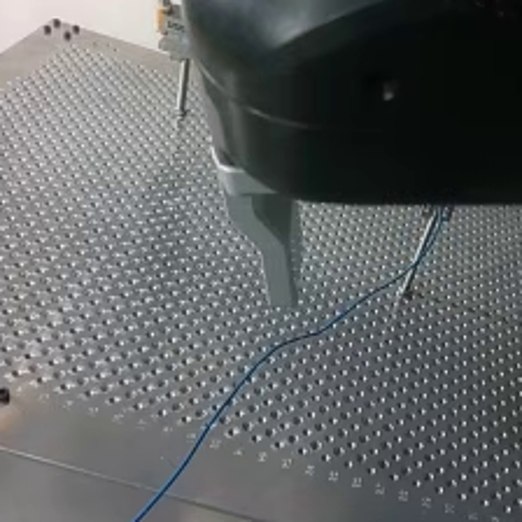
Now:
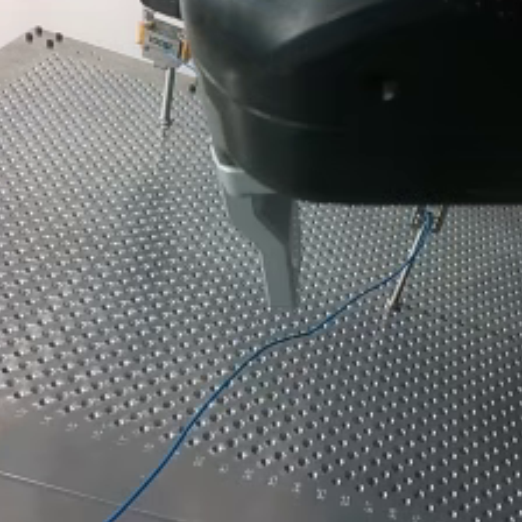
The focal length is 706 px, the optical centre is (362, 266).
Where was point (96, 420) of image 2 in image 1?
[116, 404]
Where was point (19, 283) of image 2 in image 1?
[40, 271]
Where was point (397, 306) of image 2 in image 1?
[408, 294]
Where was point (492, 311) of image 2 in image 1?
[503, 298]
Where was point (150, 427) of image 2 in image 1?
[168, 411]
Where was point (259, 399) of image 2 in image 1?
[273, 385]
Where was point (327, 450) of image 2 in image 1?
[339, 434]
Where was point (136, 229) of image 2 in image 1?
[153, 218]
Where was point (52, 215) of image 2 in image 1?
[71, 205]
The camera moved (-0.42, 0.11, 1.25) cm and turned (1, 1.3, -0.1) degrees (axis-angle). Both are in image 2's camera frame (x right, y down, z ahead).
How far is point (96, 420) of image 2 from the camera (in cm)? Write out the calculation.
Match in image 1: (116, 404)
Lens distortion: small
Corrected for the turn = (116, 404) rotated by (-1, -1.3, 0.1) degrees = (97, 418)
Shift in y = 418 - 420 = -2 px, too small to triangulate
Estimated depth ≈ 55.9 cm
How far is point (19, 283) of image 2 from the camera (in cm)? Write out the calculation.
Match in image 1: (40, 271)
Lens distortion: small
Corrected for the turn = (40, 271) rotated by (-1, -1.3, 0.1) degrees = (20, 283)
Shift in x = 20 - 19 = 1 px, too small to triangulate
Estimated depth ≈ 64.9 cm
